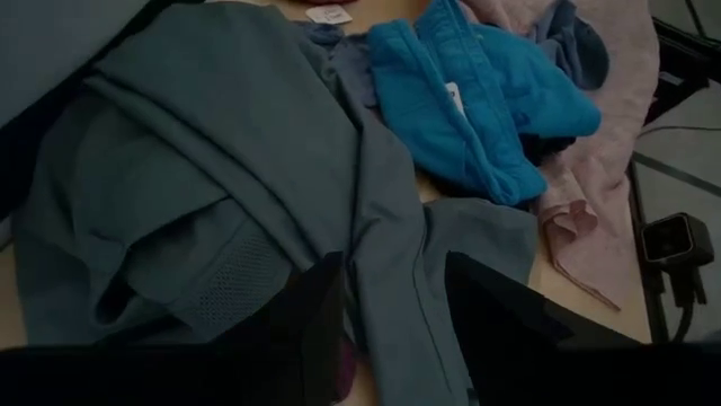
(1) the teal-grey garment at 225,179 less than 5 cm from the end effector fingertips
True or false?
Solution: false
